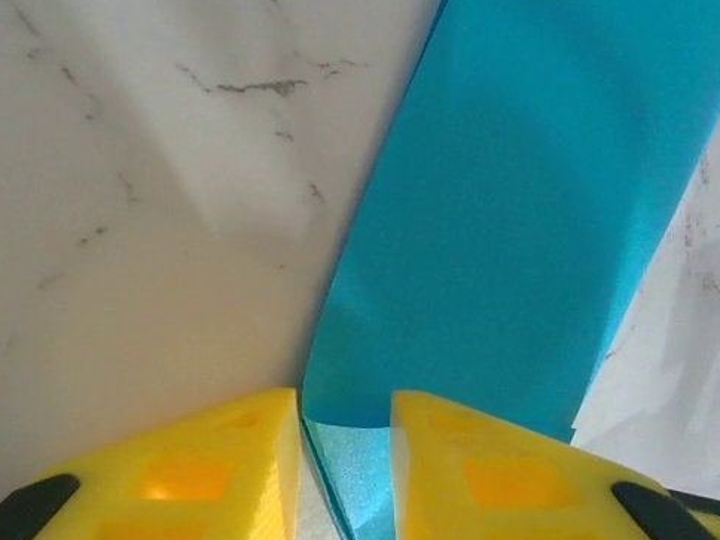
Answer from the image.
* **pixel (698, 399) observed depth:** 9 inches
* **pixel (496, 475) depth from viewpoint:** 3 inches
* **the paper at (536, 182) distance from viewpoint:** 5 inches
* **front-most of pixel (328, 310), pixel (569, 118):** pixel (328, 310)
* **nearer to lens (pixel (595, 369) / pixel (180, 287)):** pixel (180, 287)
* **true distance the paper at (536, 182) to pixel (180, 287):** 3 inches
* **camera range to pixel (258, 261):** 3 inches
